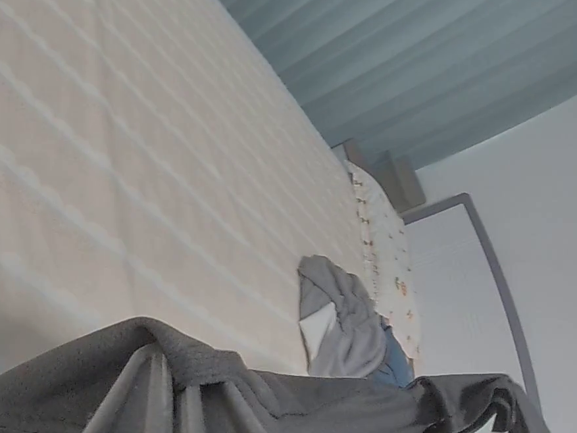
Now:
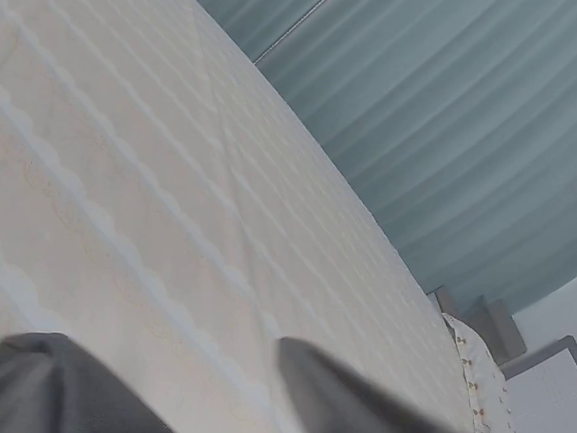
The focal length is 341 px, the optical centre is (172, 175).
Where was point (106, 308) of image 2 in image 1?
out of view
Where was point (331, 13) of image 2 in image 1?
out of view
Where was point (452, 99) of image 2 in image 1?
out of view
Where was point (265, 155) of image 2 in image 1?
[145, 8]
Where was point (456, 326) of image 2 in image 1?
[355, 172]
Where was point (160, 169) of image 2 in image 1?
[34, 19]
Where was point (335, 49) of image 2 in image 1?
out of view
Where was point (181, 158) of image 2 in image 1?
[54, 11]
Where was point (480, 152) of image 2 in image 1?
[387, 17]
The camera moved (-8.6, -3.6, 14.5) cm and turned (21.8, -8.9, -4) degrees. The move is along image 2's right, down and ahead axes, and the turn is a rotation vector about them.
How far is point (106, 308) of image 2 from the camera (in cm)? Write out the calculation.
Same point in image 1: out of view, so can't triangulate
Depth by eye ≈ 18.5 cm
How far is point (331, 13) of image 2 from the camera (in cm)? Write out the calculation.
Same point in image 1: out of view, so can't triangulate
Depth by eye ≈ 109.8 cm
